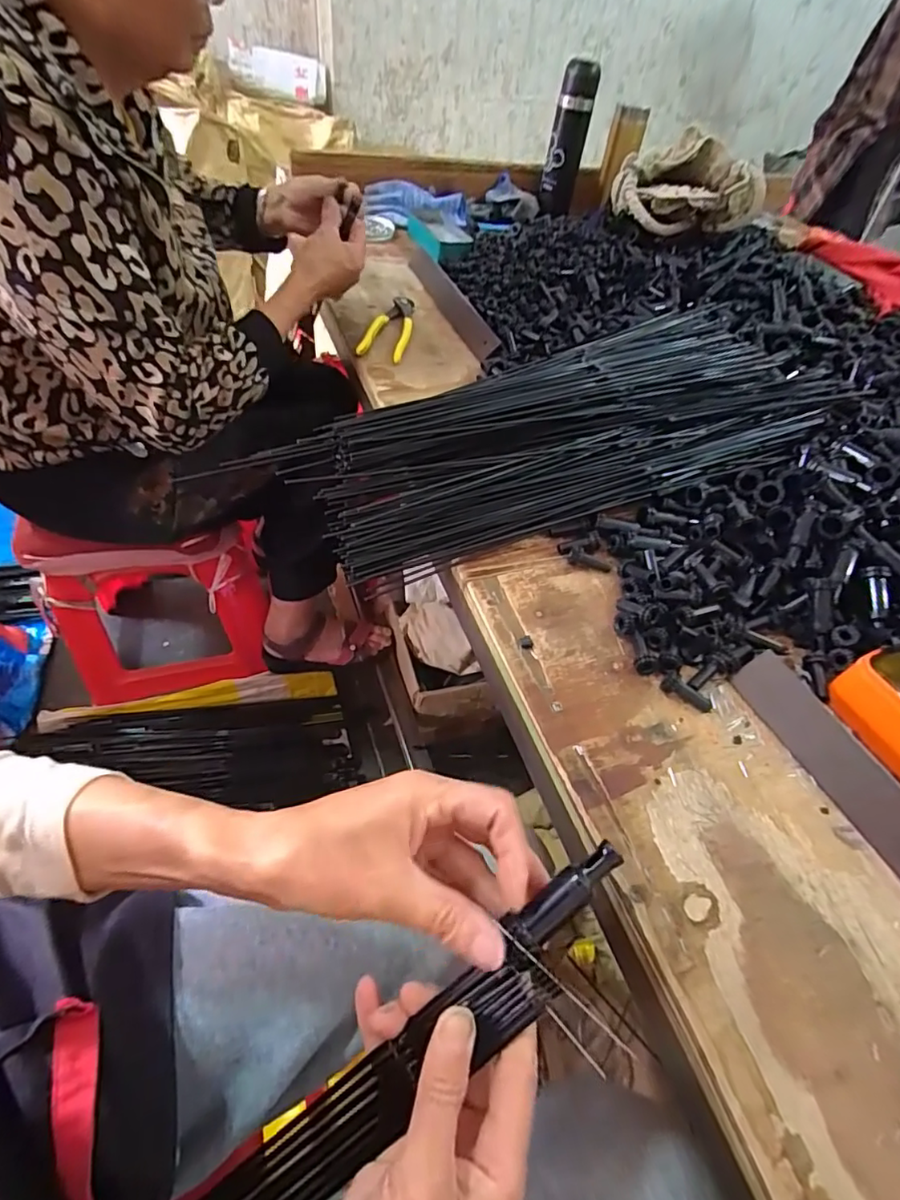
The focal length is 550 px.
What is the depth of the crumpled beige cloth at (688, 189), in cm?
95.6
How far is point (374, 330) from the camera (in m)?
0.75
